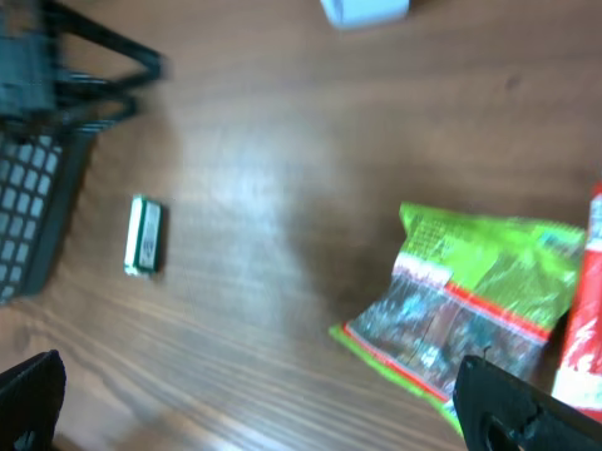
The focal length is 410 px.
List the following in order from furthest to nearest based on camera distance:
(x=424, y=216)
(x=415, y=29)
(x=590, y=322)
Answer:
(x=415, y=29) > (x=424, y=216) > (x=590, y=322)

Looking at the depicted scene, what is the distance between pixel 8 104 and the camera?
20.8 cm

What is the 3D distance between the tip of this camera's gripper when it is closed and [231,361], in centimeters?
35.4

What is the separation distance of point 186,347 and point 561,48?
0.46m

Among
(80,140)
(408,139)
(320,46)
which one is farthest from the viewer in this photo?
(80,140)

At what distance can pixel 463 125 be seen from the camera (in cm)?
38.2

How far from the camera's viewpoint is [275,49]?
1.668 feet

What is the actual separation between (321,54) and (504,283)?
317 millimetres

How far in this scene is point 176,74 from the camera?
584 mm

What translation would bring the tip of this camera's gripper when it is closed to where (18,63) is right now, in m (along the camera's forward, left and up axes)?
(0.111, 0.144, 0.124)

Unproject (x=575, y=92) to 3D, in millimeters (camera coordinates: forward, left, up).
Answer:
(350, -220, 108)

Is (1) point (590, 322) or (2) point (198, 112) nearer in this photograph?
(1) point (590, 322)

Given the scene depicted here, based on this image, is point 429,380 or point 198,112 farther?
point 198,112

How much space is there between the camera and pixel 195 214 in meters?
0.50

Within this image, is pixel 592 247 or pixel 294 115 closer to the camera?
pixel 592 247

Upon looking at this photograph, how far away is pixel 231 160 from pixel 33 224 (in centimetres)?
33.5

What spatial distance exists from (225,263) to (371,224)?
0.565ft

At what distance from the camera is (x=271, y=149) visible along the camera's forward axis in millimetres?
471

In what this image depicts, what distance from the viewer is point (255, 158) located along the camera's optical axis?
1.569 feet

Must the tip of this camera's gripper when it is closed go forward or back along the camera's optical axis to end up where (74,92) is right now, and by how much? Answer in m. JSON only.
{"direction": "forward", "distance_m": 0.120}

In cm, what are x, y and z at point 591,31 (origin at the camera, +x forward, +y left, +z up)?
(35.6, -23.6, 15.9)

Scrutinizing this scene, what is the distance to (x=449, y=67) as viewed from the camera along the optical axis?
402 millimetres

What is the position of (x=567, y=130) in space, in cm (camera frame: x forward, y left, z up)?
(34.5, -21.1, 7.6)

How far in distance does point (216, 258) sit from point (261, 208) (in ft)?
0.26

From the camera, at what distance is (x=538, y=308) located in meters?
0.30

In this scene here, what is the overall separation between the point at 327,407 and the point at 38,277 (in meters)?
0.49

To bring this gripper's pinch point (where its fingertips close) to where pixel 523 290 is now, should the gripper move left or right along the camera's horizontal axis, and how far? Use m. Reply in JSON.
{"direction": "right", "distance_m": 0.165}
